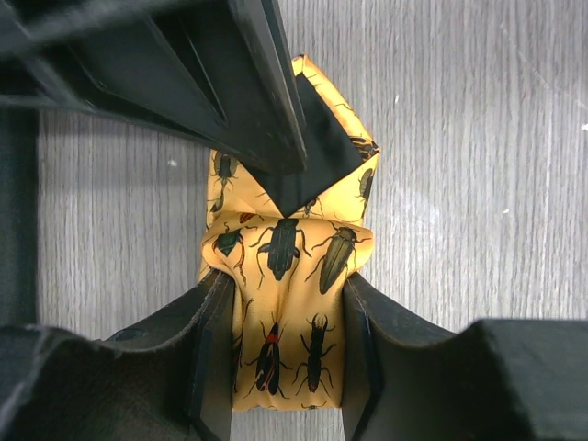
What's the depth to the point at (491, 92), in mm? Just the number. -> 165
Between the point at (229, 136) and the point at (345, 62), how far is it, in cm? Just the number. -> 7.6
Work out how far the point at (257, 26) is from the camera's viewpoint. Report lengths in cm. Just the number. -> 8.9
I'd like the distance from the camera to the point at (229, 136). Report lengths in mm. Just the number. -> 126
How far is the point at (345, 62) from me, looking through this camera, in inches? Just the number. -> 6.5
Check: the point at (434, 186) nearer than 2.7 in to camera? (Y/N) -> N
